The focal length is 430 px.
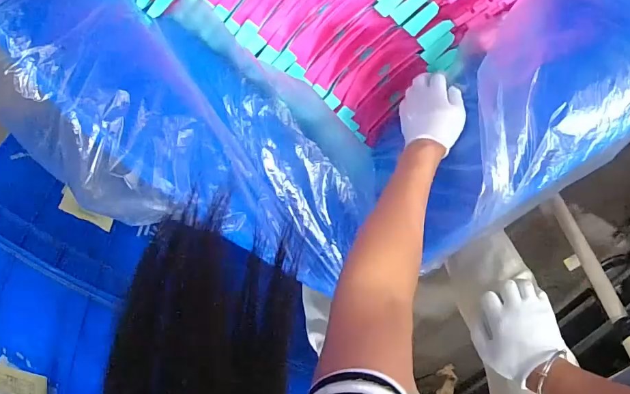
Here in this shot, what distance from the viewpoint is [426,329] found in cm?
142.9

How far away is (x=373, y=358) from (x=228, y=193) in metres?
0.236

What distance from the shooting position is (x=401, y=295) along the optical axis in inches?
14.25

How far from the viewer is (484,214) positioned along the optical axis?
0.432 meters

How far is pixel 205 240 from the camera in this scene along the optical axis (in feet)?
1.549

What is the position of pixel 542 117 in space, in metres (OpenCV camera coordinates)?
(0.225, -0.082, 0.375)

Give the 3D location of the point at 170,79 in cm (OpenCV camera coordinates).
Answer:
(-16.5, -12.1, 43.3)

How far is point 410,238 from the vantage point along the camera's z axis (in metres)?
0.408

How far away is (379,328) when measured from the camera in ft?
1.068

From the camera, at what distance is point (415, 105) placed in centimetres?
54.7

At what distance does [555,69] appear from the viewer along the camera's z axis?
0.364 meters

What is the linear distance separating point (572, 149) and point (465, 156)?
0.495ft

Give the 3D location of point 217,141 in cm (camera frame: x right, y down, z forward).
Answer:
(-11.0, -5.8, 45.5)

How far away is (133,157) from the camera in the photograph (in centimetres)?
39.5

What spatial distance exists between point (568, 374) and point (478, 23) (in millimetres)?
485
